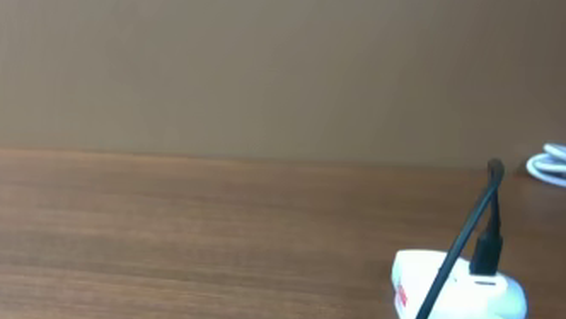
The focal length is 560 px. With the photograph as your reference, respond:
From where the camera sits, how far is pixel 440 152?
661 mm

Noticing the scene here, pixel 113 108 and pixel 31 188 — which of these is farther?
pixel 113 108

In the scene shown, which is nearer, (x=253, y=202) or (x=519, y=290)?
(x=519, y=290)

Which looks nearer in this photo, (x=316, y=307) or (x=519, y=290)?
(x=519, y=290)

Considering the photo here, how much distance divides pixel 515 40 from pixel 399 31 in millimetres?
117

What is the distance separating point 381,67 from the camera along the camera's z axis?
0.615 metres

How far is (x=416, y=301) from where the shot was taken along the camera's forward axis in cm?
38.1

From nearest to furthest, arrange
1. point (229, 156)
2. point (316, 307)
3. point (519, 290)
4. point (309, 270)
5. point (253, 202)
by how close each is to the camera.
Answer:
1. point (519, 290)
2. point (316, 307)
3. point (309, 270)
4. point (253, 202)
5. point (229, 156)

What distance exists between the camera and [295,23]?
588 millimetres

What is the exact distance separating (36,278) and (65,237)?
0.194ft

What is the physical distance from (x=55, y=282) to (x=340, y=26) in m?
0.379

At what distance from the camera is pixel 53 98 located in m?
0.598

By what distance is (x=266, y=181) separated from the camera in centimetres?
59.5

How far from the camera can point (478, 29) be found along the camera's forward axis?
60.7cm

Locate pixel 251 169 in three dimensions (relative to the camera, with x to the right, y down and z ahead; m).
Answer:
(-0.037, 0.012, 0.619)

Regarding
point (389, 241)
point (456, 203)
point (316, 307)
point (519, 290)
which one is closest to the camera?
point (519, 290)

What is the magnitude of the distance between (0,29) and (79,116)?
0.127 metres

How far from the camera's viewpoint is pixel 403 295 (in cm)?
40.2

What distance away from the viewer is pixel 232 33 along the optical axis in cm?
58.6

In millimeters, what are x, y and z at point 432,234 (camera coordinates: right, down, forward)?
(130, 68, 527)

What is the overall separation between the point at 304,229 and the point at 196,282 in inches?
5.06

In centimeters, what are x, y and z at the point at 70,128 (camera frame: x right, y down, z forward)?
(-24.6, -3.6, 61.4)

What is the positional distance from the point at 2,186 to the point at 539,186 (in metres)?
0.566
